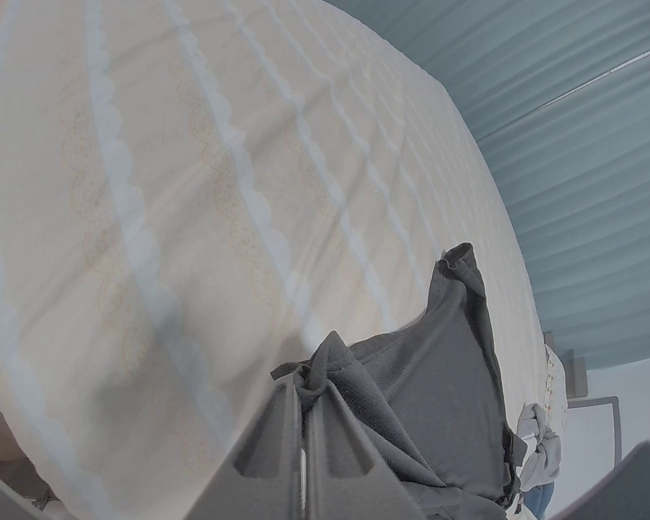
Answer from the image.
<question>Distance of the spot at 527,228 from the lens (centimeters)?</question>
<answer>123.4 centimeters from the camera.</answer>
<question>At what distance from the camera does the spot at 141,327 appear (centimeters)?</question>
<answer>9.4 centimeters or so.</answer>
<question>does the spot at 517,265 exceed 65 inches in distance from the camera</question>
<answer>no</answer>
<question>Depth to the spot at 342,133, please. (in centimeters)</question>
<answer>Close to 24.0 centimeters.</answer>
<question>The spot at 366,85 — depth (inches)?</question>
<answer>Maybe 13.0 inches.</answer>
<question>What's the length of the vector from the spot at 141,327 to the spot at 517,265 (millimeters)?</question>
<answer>1098 millimeters or so.</answer>
